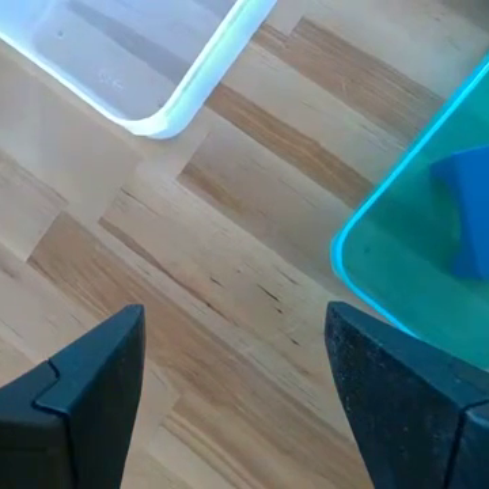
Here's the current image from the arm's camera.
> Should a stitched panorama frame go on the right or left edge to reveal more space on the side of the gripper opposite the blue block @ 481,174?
left
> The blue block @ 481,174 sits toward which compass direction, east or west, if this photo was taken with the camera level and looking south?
west
